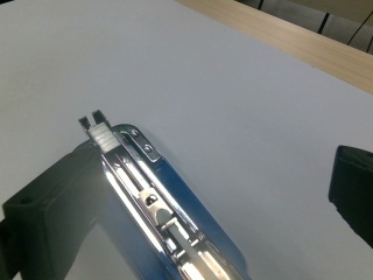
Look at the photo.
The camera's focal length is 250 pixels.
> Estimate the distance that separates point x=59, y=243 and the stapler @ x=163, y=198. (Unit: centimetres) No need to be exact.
roughly 7 centimeters
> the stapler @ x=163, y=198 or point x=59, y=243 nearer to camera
point x=59, y=243
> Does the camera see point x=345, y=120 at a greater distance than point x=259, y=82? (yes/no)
no
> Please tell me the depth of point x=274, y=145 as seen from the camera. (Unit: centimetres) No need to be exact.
roughly 19 centimeters
